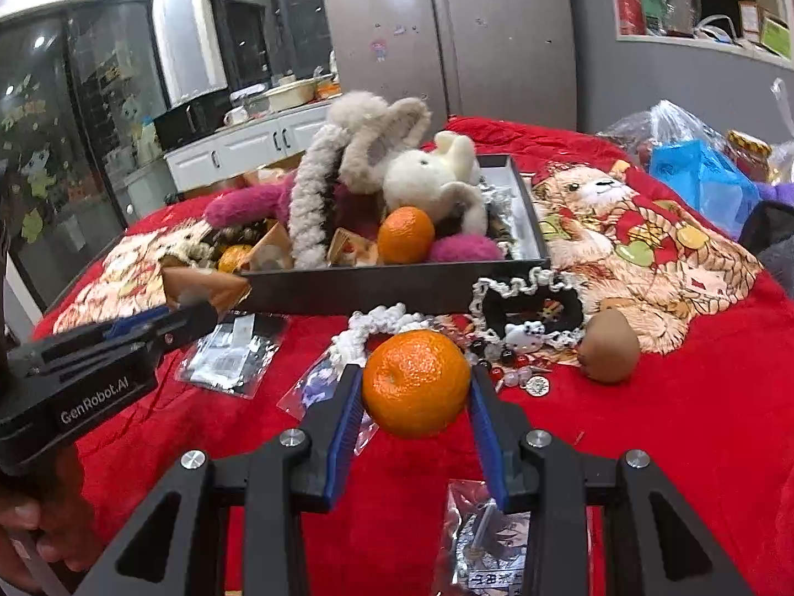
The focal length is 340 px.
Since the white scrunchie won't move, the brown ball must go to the left in the image to meet it.
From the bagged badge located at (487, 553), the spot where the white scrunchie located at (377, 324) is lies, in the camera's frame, 5.0 cm left, 7.9 cm up and 10.2 cm forward.
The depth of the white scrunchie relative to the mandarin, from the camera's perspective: farther.
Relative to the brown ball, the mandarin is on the left in the image.
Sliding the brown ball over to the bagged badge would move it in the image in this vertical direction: down.
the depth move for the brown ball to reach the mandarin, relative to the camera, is closer
